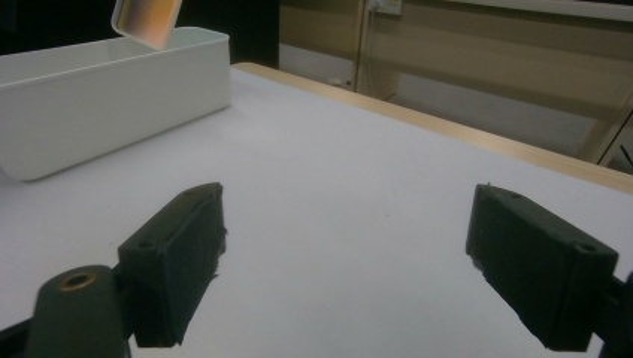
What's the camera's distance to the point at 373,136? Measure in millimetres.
408

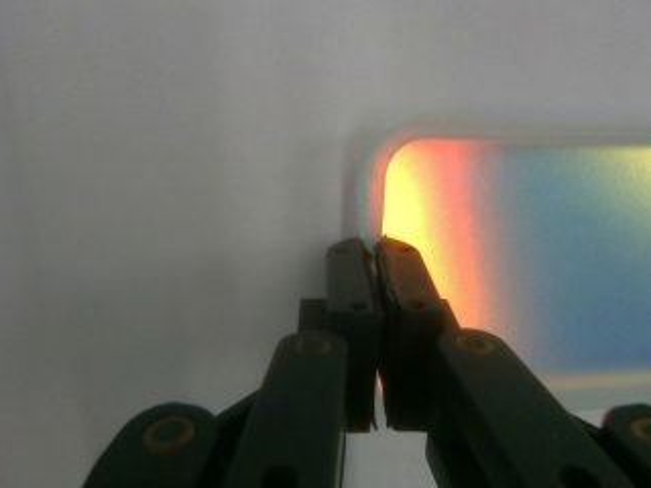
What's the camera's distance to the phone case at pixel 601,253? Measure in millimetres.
107

